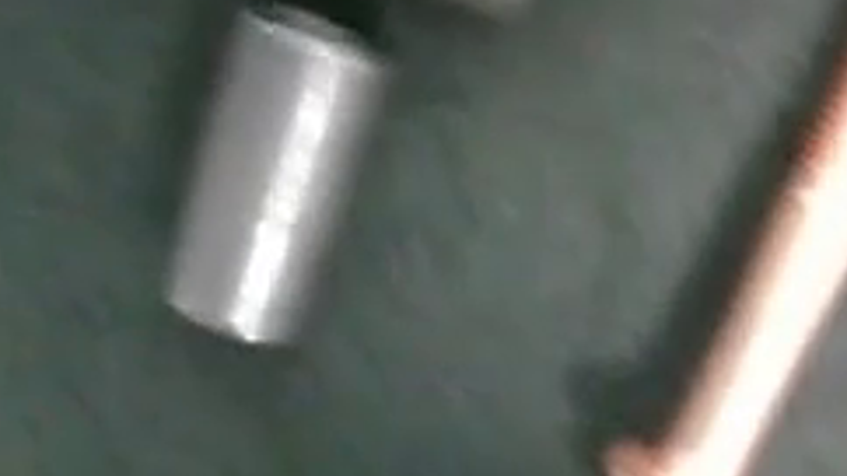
In real life, the dark grey sleeve is about 4 cm long.
The depth of the dark grey sleeve is 17 cm.
